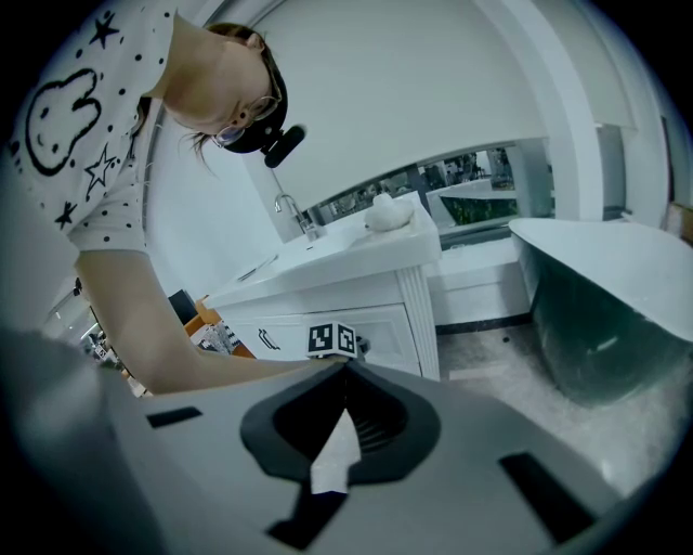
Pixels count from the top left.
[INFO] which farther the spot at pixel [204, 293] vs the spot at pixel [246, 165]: The spot at pixel [204, 293]
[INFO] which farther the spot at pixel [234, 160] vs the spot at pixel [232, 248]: The spot at pixel [232, 248]
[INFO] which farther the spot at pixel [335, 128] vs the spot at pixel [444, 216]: The spot at pixel [444, 216]
